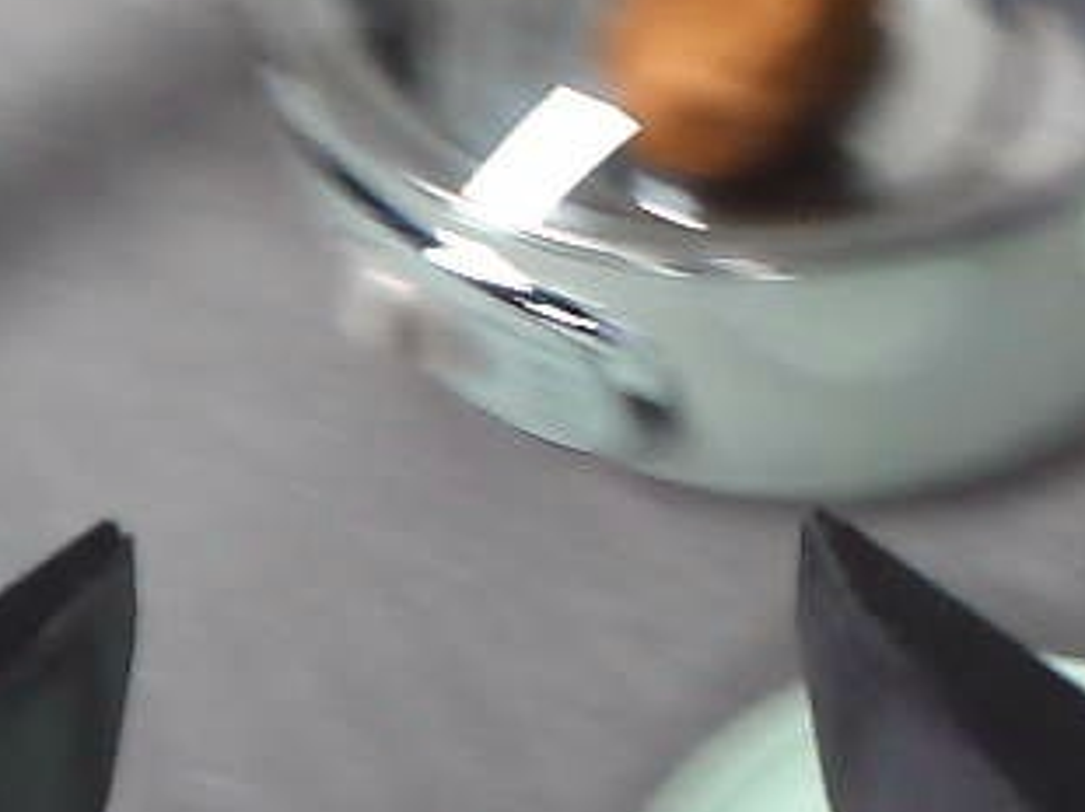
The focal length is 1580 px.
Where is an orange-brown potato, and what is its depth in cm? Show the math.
Pixel: (736, 36)
Endpoints: (607, 15), (873, 15)
Span in pixels = 873 - 607 = 266 px
Actual span ~ 6.6 cm
Depth = focal length * actual span / span in pixels = 1580 * 6.6 / 266 = 39.2 cm
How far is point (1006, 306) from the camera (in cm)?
31.6
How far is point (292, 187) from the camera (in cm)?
50.0
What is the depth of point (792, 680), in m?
0.392
